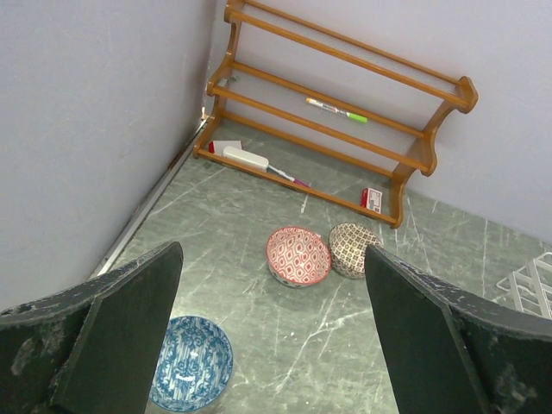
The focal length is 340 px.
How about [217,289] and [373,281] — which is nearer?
[373,281]

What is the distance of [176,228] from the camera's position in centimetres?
62.4

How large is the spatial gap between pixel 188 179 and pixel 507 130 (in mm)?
706

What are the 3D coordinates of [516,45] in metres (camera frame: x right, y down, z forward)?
(0.453, -0.308, 0.627)

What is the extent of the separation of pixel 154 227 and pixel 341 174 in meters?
0.469

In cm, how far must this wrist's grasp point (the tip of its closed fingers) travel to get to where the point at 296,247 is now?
49.4

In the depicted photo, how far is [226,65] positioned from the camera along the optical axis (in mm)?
721

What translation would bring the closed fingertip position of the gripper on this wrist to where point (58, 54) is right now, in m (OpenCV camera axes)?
(-0.203, -0.163, 0.162)

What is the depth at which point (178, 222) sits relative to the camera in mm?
632

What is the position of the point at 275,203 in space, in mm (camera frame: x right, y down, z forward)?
(1, -12, 731)

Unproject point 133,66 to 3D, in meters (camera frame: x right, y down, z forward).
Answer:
(-0.190, -0.191, 0.448)

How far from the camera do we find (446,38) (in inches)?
25.45

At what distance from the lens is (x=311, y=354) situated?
0.537 metres

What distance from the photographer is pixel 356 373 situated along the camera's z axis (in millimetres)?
538

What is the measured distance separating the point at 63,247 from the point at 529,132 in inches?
35.80

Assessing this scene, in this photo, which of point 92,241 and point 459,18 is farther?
point 459,18

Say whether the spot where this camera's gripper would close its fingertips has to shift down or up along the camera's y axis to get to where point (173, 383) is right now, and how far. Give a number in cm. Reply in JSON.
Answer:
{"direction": "down", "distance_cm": 21.5}

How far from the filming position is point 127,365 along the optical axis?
0.100m

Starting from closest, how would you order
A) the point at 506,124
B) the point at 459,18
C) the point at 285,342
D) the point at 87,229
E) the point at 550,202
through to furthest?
the point at 87,229 → the point at 285,342 → the point at 459,18 → the point at 506,124 → the point at 550,202

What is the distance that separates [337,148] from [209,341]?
23.16 inches

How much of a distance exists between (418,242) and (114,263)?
635 millimetres

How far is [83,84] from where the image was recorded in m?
0.361

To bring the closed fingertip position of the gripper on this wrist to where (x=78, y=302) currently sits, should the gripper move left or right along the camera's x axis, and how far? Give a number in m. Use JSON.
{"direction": "left", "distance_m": 0.050}

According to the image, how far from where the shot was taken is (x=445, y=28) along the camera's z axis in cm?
63.6

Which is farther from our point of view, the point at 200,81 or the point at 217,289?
the point at 200,81

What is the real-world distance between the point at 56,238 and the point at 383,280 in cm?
42.7

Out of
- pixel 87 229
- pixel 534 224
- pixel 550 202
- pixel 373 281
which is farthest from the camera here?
pixel 534 224
